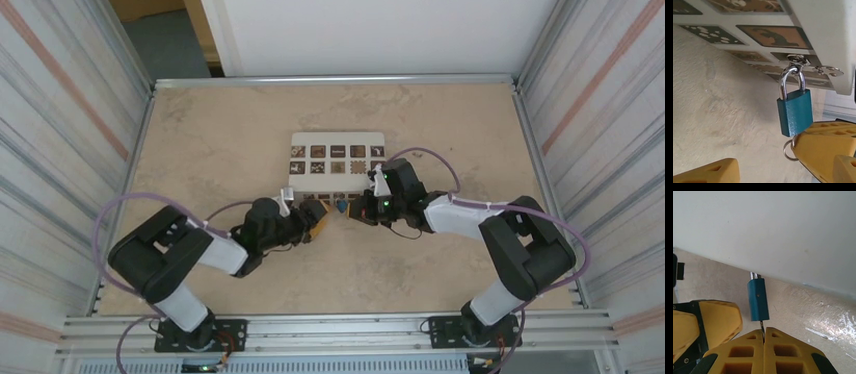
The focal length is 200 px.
Query: The small blue padlock at (796, 112): lateral and vertical shift needed to align the TCP?
Result: right 0.8 cm, then up 0.6 cm
Query: Per the end effector's camera, does it need to go up or down to point at the white box at (815, 1)?
(A) down
(B) up
Result: B
Query: Robot, how far forward along the tool axis is the small blue padlock at (796, 112) from your fingertips?
(A) 3.7 cm
(B) 1.1 cm
(C) 2.0 cm
(D) 6.6 cm
Result: A
Query: For alignment with the white box at (815, 1), what lateral step should the arm take?
Result: right 0.8 cm
